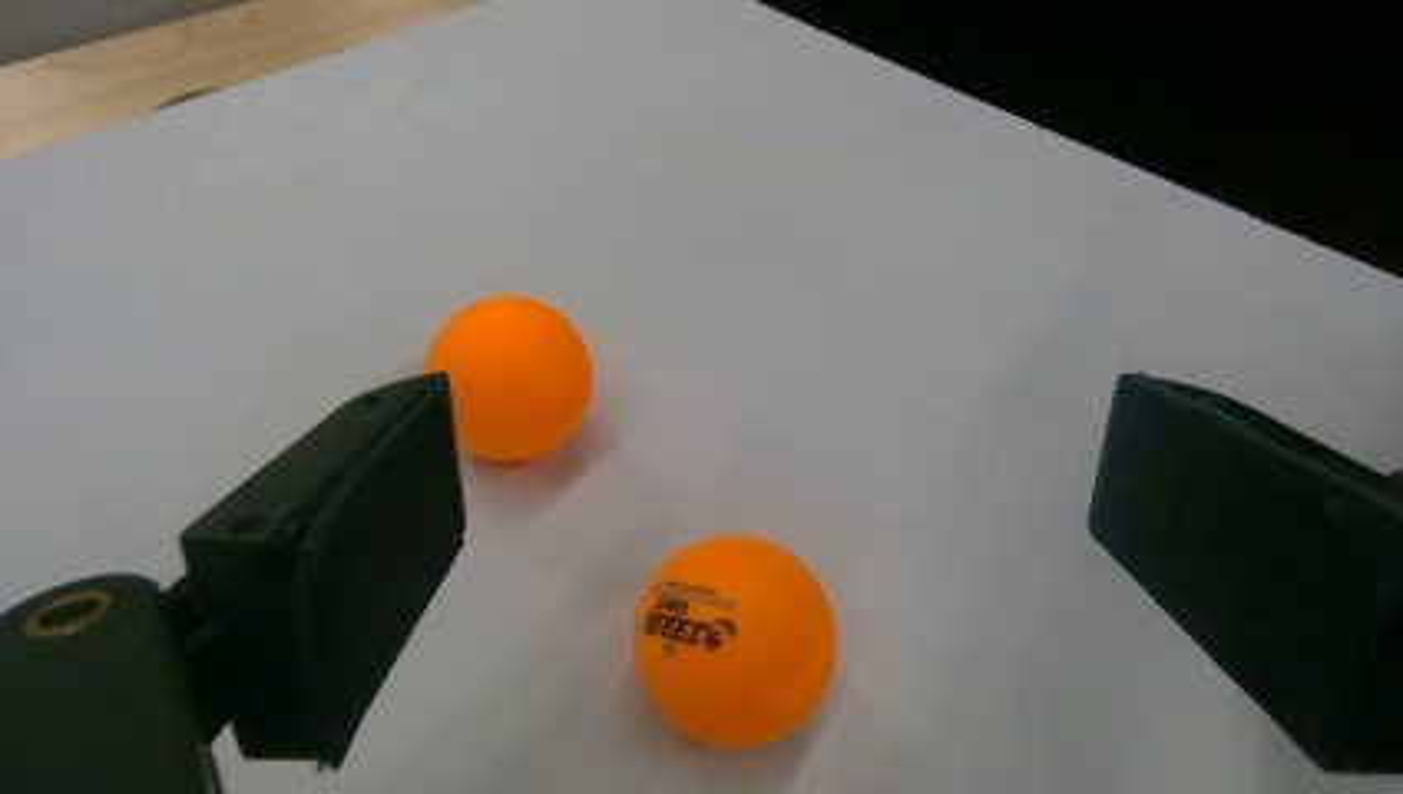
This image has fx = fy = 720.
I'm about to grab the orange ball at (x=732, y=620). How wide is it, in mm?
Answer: 38 mm
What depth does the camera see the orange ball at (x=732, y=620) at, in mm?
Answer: 126 mm
